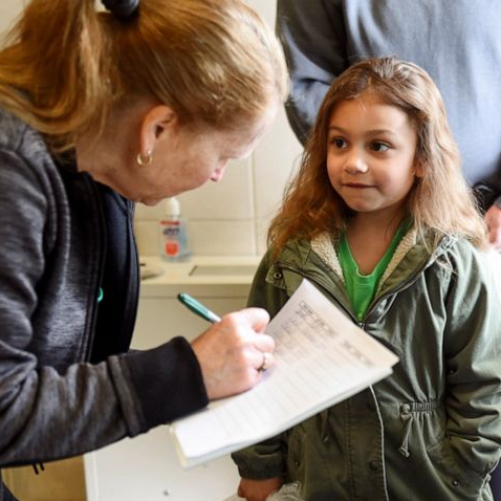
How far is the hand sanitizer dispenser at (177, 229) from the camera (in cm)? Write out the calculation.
Opposite edges: (168, 199), (177, 261)
Physical size: about 16.4 cm
Size in pixels = sqrt((177 - 168)^2 + (261 - 199)^2) = 63 px
Focal length: about 1000 px
Depth = focal length * physical size / size in pixels = 1000 * 16.4 / 63 = 260.3 cm
